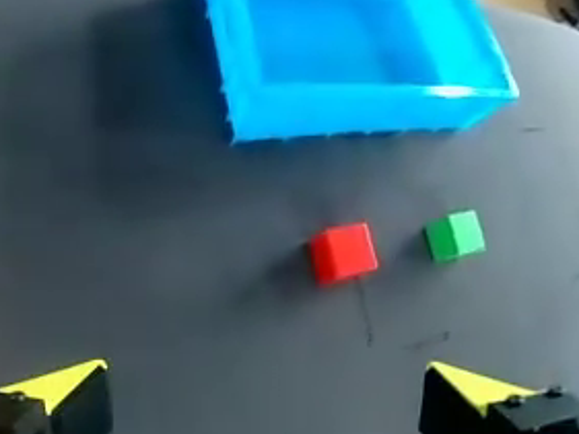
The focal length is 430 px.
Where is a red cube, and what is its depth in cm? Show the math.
Pixel: (343, 251)
Opposite edges: (314, 261), (371, 245)
Span in pixels = √((371 − 314)² + (261 − 245)²) = 59 px
Actual span ≈ 3.7 cm
Depth = focal length × actual span ÷ span in pixels = 430 × 3.7 ÷ 59 = 27.0 cm
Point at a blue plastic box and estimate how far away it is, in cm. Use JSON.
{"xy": [349, 31], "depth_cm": 35.2}
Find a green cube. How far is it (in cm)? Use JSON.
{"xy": [458, 233], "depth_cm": 28.6}
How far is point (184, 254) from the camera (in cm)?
26.2
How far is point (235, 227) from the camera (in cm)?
27.6
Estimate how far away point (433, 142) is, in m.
0.343
